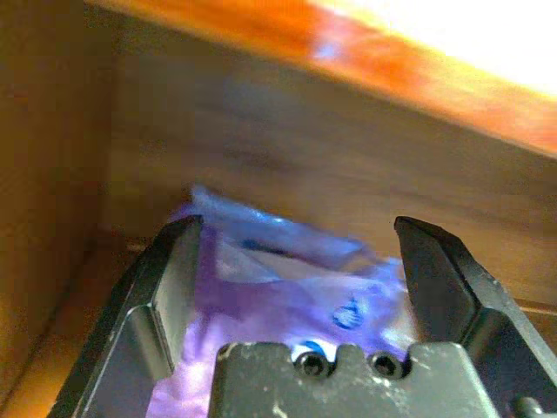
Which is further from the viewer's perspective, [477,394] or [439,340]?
[439,340]

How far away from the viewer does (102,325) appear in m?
0.07

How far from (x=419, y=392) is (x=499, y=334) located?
0.03m

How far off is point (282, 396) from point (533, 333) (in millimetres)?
51

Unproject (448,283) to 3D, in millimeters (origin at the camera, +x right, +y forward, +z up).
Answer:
(40, 80, -17)

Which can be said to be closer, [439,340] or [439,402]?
[439,402]

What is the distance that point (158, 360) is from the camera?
0.248 ft

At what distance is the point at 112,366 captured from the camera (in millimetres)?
63

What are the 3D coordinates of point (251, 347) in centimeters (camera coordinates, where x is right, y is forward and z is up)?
(-0.5, 6.2, -2.5)

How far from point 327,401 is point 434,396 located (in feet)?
0.06

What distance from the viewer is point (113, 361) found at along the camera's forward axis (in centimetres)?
6.3

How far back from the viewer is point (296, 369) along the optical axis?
6.0cm

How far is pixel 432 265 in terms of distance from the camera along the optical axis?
0.09 m

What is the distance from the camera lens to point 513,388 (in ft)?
0.22

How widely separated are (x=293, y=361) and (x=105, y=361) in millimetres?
34

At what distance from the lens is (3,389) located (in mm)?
139

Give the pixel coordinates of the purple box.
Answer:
[286,296]
